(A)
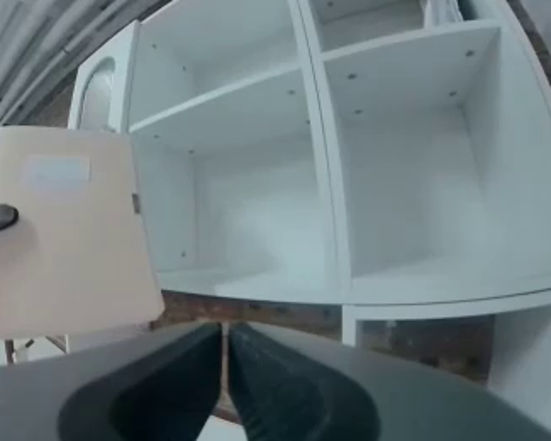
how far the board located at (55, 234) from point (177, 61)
24.3 inches

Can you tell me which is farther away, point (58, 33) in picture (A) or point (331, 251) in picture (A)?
point (58, 33) in picture (A)

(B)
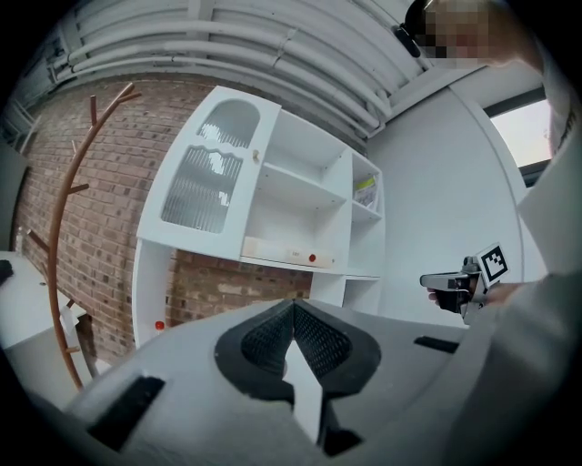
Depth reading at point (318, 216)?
29.3 inches

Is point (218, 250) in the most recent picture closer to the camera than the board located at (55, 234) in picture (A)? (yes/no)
no

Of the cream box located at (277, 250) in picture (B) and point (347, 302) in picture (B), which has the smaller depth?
the cream box located at (277, 250) in picture (B)

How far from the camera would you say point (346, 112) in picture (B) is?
37.0 inches

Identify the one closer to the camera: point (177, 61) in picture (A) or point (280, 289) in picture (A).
point (280, 289) in picture (A)

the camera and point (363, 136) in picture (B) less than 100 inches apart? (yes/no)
yes

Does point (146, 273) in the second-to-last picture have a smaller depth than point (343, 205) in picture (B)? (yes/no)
yes

